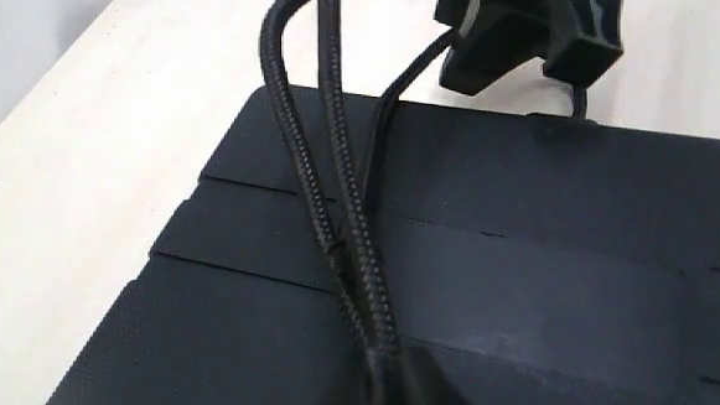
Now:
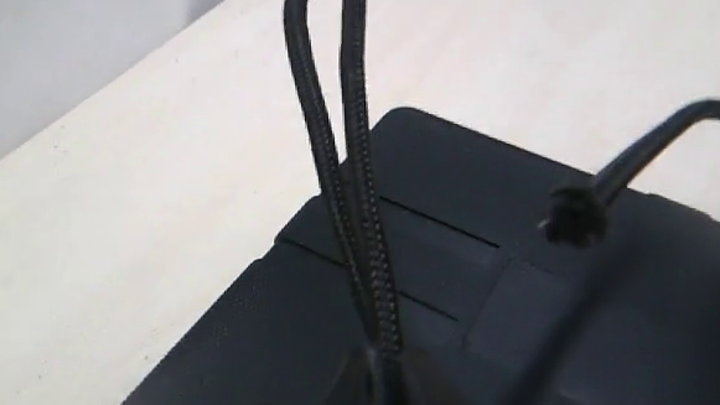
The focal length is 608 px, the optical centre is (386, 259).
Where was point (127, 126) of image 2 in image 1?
[17, 174]
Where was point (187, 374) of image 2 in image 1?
out of view
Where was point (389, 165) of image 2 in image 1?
[257, 150]
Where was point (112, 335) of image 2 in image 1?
[35, 388]
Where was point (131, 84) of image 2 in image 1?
[16, 129]
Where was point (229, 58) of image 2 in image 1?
[109, 77]
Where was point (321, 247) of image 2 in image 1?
[196, 252]
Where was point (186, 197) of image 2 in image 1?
[87, 231]
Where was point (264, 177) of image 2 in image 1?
[162, 190]
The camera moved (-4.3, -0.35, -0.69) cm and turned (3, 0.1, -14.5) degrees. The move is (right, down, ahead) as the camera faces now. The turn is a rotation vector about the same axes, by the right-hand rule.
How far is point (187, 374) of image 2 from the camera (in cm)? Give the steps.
Same point in image 1: out of view, so can't triangulate
Estimated depth ≈ 19.3 cm
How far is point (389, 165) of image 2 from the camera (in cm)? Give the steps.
Same point in image 1: (257, 150)
Lens distortion: small
With the camera's turn undone = (257, 150) rotated by (-3, -0.1, 14.5) degrees = (284, 154)
Shift in x = 284 − 389 = -105 px
Pixels from centre = 284 − 386 = -102 px
Depth = (focal length × move right − pixels from centre × move ahead) ÷ shift = (608 × (-4.3) − (-102) × (-0.69)) ÷ (-105) = (-2614.4 − 70.38) ÷ (-105) = -2684.78 ÷ (-105) = 25.6 cm
